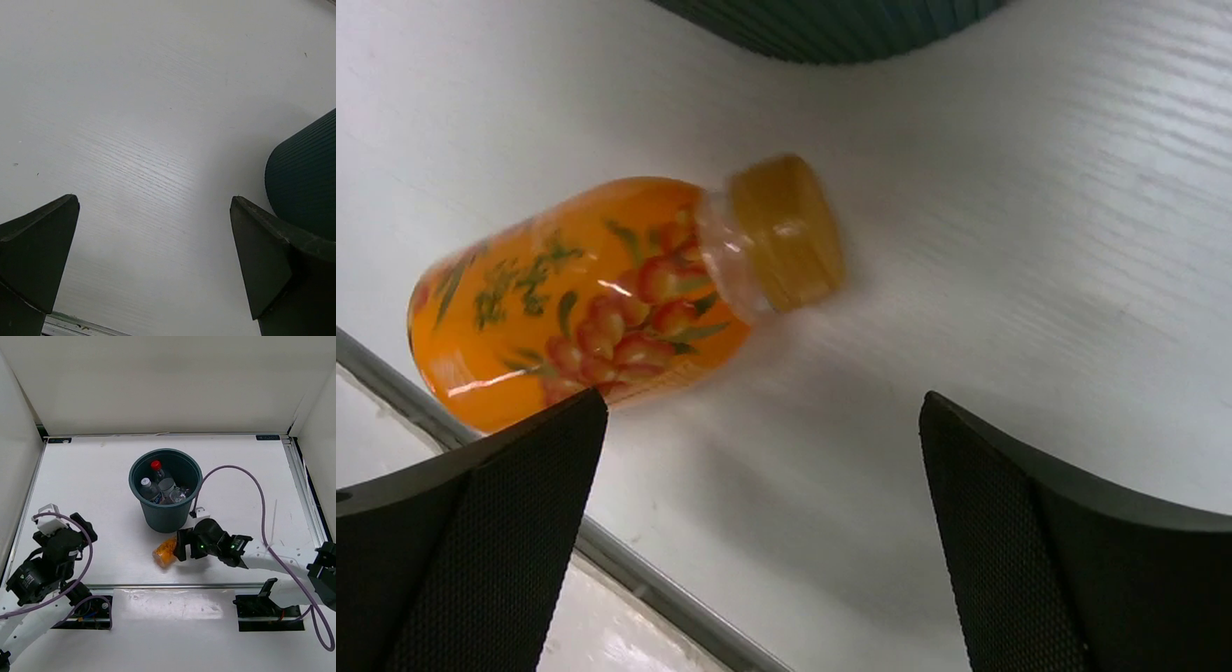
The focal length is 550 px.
Estimate how far the short orange bottle located at [603, 309] sits to the left or right of the gripper tips. No need to be exact.
Something like 36 mm to the left.
How far in the gripper's pointing direction does the short orange bottle located at [603, 309] lie beyond the fingertips? No need to be exact.
6 mm.
